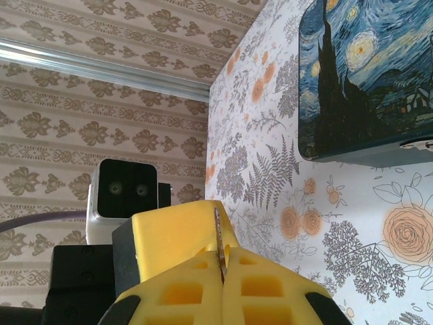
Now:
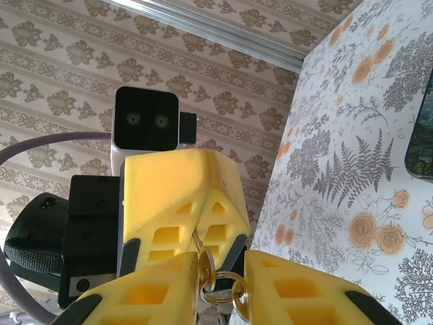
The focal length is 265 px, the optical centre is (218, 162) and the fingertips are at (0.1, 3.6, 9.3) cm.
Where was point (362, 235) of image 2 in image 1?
[291, 226]
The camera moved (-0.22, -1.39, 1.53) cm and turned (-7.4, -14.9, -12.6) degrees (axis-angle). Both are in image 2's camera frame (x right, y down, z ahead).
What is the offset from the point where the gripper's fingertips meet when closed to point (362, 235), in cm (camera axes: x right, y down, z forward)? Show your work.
In image 1: (291, 226)
Lens distortion: small
Corrected for the turn = (291, 226) rotated by (7.4, 14.9, 12.6) degrees = (355, 219)
Shift in y = 219 - 235 = -16 px
Pixels from centre = 219 - 162 = 57 px
Depth = (focal length · move down - pixels from centre · move ahead) / shift = (265 · (-1.39) - 57 · 1.53) / (-16) = (-368.35 - 87.21) / (-16) = -455.56 / (-16) = 28.5 cm
Right of the camera ≈ 15.8 cm
Down from the camera ≈ 7.9 cm
From the fingertips = (right, down, depth) - fingertips = (15.8, 7.9, 28.5) - (0.1, 3.6, 9.3) = (15.7, 4.3, 19.2) cm
Would the fingertips close on that exact spot? no
